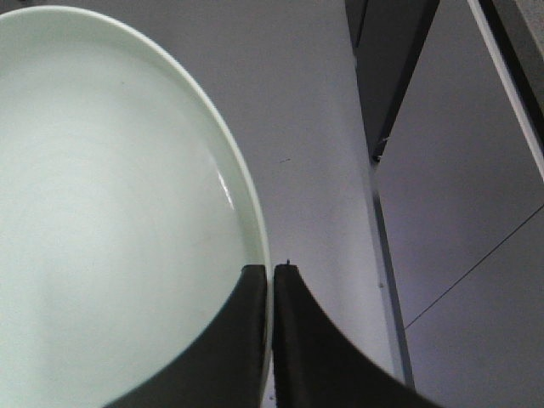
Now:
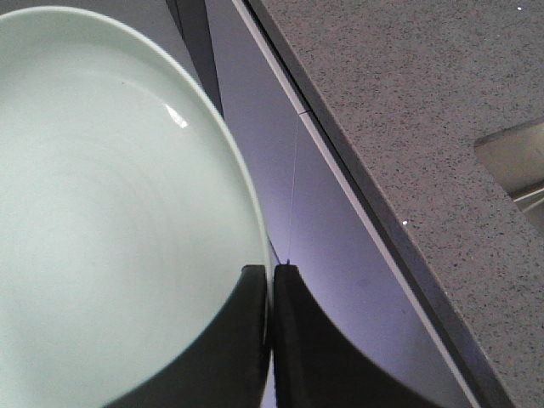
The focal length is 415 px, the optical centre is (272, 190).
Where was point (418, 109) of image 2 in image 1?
out of view
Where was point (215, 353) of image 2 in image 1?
on the gripper
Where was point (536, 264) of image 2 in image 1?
out of view
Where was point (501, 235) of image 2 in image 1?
out of view
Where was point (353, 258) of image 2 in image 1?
out of view
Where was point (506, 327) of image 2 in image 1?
out of view
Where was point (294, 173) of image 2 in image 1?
[497, 249]
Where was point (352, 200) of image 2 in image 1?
out of view
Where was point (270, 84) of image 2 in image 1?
[510, 149]
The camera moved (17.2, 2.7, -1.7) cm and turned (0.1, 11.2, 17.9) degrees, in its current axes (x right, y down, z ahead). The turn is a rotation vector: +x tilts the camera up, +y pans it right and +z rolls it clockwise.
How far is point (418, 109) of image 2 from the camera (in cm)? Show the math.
Match in image 1: out of view, so can't triangulate
Depth by eye ≈ 45.1 cm
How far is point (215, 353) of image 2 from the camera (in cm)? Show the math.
Match in image 1: it moves with the camera, so can't triangulate
Depth by eye ≈ 7.2 cm
